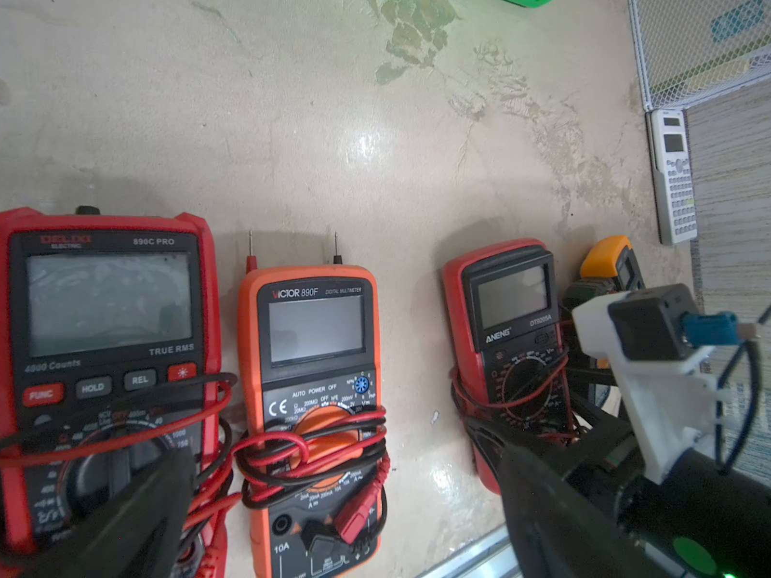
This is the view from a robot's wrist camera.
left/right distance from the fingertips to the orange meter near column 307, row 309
Maybe 2.2 cm left.
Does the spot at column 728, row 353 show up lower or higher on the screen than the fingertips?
The spot at column 728, row 353 is higher in the picture.
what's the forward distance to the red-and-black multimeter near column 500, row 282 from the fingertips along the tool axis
The red-and-black multimeter near column 500, row 282 is 16.5 cm ahead.
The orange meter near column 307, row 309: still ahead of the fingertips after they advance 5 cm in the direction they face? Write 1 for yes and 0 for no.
1
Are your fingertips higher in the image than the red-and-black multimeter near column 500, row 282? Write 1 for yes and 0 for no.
0.
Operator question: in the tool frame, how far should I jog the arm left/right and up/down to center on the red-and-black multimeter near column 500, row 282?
You'd move 12.0 cm right and 2.8 cm down.
